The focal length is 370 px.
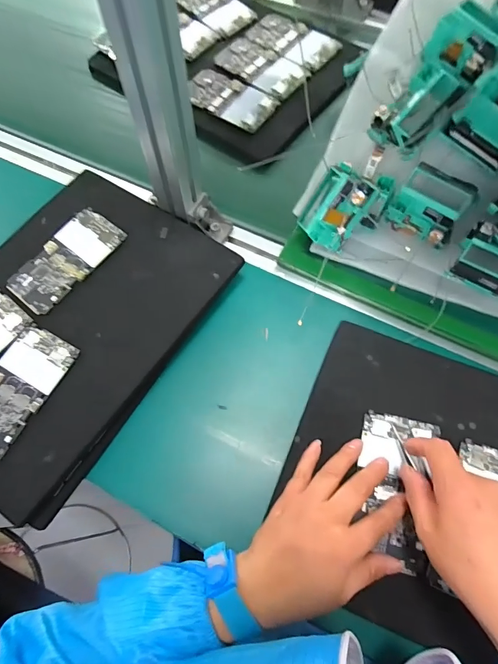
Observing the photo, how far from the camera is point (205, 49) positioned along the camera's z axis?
61.5cm

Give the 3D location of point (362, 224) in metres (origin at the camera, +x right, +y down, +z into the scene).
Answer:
(0.116, -0.107, 0.420)

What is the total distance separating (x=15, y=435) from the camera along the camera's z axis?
33.0 centimetres

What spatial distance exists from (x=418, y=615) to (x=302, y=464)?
0.493 ft

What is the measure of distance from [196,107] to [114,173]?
14.7cm

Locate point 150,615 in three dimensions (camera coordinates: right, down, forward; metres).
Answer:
(-0.074, 0.212, 0.248)

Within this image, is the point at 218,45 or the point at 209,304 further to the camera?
the point at 218,45

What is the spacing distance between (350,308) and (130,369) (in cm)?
24.6

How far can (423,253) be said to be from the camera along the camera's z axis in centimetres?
42.4

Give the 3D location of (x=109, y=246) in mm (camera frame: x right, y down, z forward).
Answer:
(-159, -93, 423)

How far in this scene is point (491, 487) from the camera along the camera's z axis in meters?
0.262

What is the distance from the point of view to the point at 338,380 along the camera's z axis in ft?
1.224

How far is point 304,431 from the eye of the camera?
1.161 ft

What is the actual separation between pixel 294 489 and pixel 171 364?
0.177m

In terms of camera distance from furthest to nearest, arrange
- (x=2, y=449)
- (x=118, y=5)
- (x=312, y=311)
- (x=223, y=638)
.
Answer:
(x=312, y=311) > (x=2, y=449) > (x=118, y=5) > (x=223, y=638)

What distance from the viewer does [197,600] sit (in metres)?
0.258

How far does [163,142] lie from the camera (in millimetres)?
362

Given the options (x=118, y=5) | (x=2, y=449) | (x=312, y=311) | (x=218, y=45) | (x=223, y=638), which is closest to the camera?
(x=223, y=638)

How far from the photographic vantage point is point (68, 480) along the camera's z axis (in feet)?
1.089

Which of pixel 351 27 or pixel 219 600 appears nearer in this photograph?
pixel 219 600

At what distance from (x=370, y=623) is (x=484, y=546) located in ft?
0.407

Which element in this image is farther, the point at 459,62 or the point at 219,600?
the point at 459,62

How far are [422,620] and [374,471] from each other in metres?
0.123
